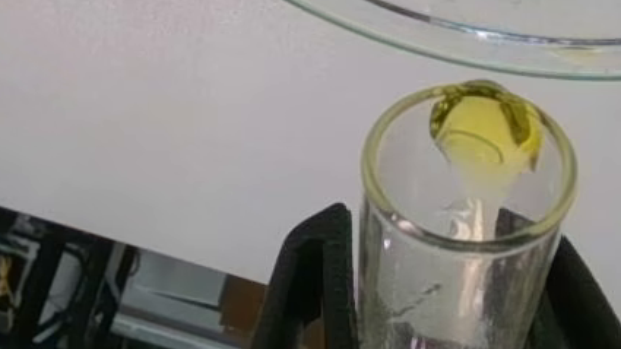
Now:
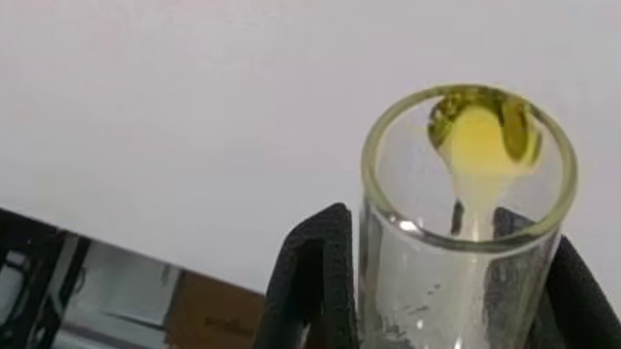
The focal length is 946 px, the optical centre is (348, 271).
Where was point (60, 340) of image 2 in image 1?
[118, 323]
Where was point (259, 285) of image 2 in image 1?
hidden
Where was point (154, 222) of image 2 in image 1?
[210, 238]
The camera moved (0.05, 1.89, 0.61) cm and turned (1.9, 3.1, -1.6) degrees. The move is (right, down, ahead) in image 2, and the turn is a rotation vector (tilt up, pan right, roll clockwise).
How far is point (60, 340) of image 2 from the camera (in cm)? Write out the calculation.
Same point in image 1: (118, 323)
Lens distortion: small
With the camera's turn undone = (118, 323) rotated by (-1.9, -3.1, 1.6) degrees = (61, 348)
Parallax in y = 348 - 340 = 8 px, too small to triangulate
Depth: about 256.9 cm
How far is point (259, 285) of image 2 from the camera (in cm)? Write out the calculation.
Same point in image 1: hidden, so can't triangulate
Depth: about 48.6 cm
